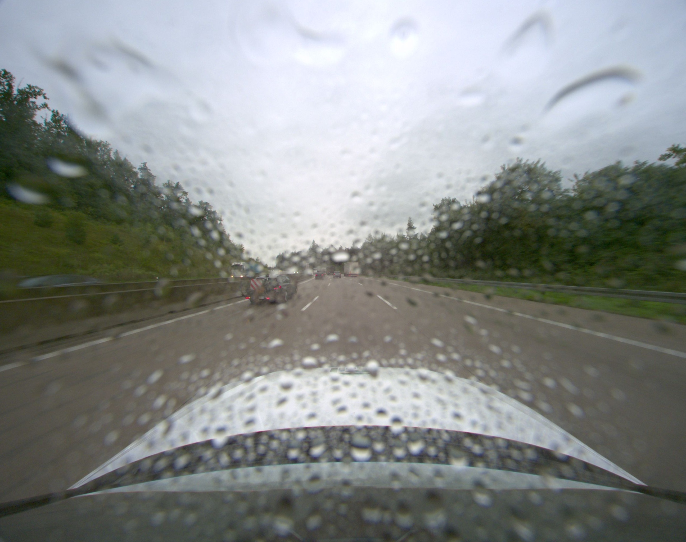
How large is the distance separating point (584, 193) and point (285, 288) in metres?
20.2

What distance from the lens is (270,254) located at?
10646 millimetres

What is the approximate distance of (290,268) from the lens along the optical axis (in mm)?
10796

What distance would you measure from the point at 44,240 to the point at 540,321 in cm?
4849

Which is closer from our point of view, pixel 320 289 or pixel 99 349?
pixel 99 349

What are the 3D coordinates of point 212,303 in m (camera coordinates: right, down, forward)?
(-5.18, 1.29, 9.85)

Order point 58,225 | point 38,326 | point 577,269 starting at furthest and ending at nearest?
point 58,225, point 577,269, point 38,326

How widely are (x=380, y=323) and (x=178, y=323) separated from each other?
606 cm

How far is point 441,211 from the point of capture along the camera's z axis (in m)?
34.7

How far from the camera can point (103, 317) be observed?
7.32 meters

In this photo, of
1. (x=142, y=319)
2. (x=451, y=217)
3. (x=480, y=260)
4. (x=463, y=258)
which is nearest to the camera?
(x=142, y=319)

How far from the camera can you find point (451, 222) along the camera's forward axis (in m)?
32.3

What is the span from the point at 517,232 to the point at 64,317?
2409cm

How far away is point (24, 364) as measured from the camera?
4413mm

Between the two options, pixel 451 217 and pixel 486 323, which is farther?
pixel 451 217

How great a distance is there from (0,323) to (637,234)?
23.9 m

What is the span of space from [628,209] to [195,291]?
23.3m

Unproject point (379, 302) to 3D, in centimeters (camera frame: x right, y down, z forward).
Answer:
(148, 156, 1217)

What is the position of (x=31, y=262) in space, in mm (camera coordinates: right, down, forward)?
(-32410, -682, 26270)

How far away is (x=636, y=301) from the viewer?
9.94 meters

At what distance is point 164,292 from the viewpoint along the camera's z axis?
32.4 ft

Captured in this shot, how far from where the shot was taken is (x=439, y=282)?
2736 centimetres

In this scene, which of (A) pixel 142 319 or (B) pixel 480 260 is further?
(B) pixel 480 260
